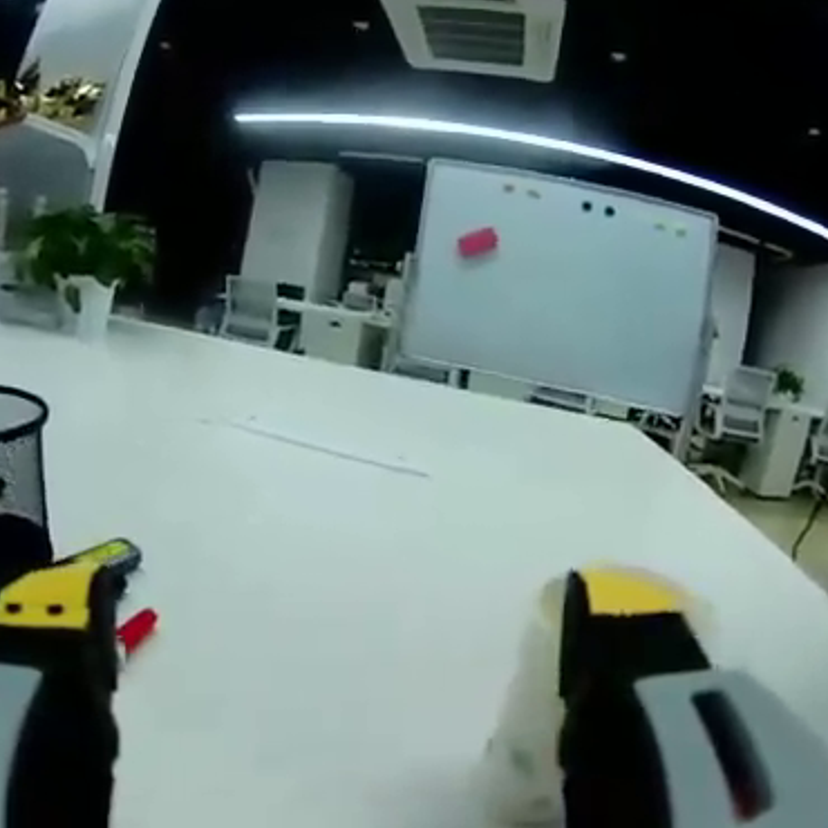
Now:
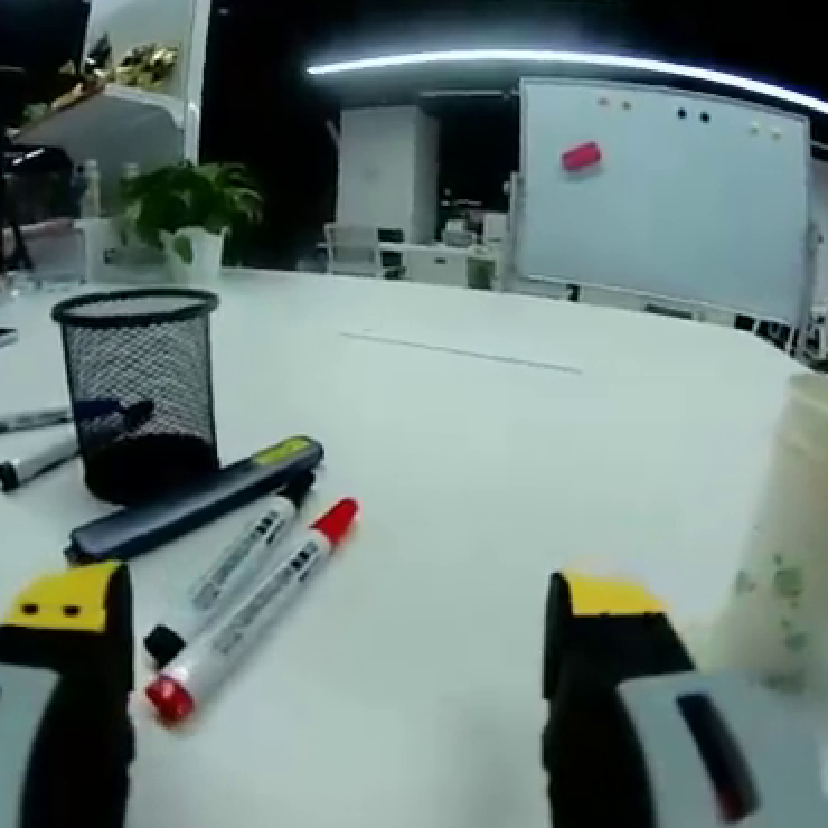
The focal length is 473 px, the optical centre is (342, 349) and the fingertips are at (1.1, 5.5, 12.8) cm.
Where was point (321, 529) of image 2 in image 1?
[122, 636]
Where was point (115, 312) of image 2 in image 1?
out of view
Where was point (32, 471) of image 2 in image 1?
out of view
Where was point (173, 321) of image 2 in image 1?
[8, 437]
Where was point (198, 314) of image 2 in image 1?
[32, 430]
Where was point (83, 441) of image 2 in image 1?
out of view
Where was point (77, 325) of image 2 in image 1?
out of view
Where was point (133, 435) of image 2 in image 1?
out of view
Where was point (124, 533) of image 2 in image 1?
out of view
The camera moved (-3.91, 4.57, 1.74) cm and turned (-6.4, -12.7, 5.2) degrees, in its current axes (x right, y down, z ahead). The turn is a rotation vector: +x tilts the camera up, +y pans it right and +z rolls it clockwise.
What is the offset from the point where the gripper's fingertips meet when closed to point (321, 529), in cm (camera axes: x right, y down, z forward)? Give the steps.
Same point in image 1: (122, 636)
Lens distortion: too large to triangulate
Depth by eye ≈ 19.0 cm
Right of the camera ≈ -0.9 cm
Down from the camera ≈ 7.6 cm
Offset = (right, down, depth) - fingertips = (-0.9, 7.6, 19.0) - (1.1, 5.5, 12.8) = (-2.0, 2.1, 6.2) cm
Would the fingertips close on that exact spot? no
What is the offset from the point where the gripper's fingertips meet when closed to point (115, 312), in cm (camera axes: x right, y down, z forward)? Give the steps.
Same point in image 1: out of view, so can't triangulate
Depth by eye ≈ 24.4 cm
Right of the camera ≈ -12.8 cm
Down from the camera ≈ -2.1 cm
Offset = (right, down, depth) - fingertips = (-12.8, -2.1, 24.4) - (1.1, 5.5, 12.8) = (-13.9, -7.6, 11.6) cm
Would the fingertips close on that exact spot? no
